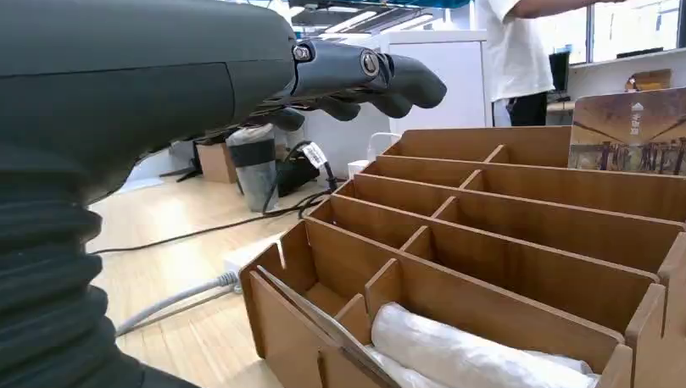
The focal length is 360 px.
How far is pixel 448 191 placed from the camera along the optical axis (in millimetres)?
186

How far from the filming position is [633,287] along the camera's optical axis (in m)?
0.111

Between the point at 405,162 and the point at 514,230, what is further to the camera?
the point at 405,162

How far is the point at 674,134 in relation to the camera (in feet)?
0.459

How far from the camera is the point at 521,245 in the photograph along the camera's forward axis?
138 millimetres

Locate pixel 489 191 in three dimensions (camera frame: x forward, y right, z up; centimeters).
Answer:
(18.8, 7.7, 0.1)

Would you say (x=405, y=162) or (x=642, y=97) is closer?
(x=642, y=97)

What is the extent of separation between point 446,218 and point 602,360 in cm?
9.1

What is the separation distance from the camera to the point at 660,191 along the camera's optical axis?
0.431 ft

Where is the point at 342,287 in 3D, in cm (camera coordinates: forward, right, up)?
(22.0, 0.0, -5.7)

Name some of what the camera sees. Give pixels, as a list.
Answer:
- white wrapped roll (467, 358)

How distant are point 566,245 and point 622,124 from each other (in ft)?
0.197

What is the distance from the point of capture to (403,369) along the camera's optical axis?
14.1 centimetres

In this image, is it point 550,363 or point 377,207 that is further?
point 377,207

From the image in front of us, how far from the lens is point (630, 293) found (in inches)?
4.40

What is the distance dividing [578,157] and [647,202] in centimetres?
3.8

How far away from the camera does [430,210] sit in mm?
198

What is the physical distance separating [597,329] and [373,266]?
0.102m
